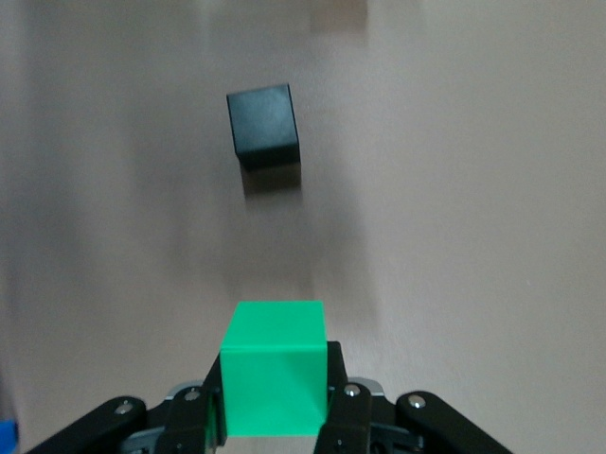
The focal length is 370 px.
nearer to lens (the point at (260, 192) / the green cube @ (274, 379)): green cube @ (274, 379)
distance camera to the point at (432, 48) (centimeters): 23.3
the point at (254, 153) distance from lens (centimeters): 19.3
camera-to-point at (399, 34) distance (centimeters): 23.4
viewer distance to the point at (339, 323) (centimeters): 21.6
